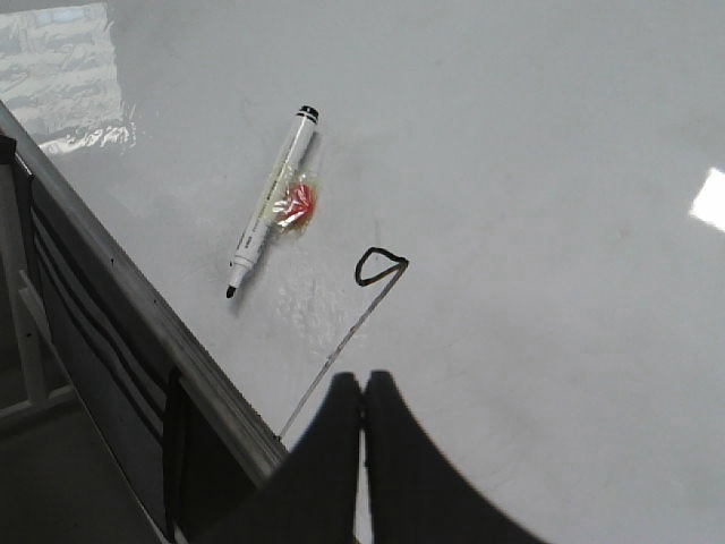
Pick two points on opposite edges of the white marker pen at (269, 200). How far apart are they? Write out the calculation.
Real span ~ 14.1 cm
Opposite edges: (227, 297), (311, 108)
Span in pixels = sqrt((311 - 227)**2 + (297 - 108)**2) = 207 px
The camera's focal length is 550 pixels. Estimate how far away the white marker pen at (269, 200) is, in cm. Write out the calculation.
Distance from the camera = focal length * real span / span in pixels = 550 * 14.1 / 207 = 37.5 cm
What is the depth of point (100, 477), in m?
1.173
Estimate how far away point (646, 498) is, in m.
0.242
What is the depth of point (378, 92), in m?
0.379
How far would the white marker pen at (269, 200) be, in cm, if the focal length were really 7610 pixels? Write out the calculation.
Distance from the camera = focal length * real span / span in pixels = 7610 * 14.1 / 207 = 518.4 cm
